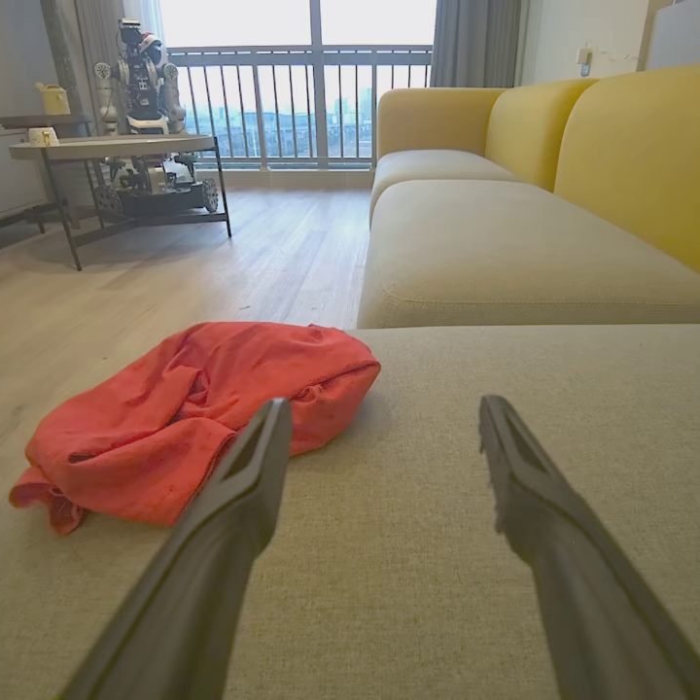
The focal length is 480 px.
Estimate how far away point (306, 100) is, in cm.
357.8
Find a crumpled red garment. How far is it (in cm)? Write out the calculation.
Location: (198, 418)
Edge pixels: (22, 507), (351, 337)
Apparent size = √((351 − 22)² + (507 − 337)²) = 370 px
Physical size ≈ 21.9 cm
Depth = focal length × physical size / apparent size = 480 × 21.9 / 370 = 28.4 cm
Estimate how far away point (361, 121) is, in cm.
362.8
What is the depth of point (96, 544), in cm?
25.8
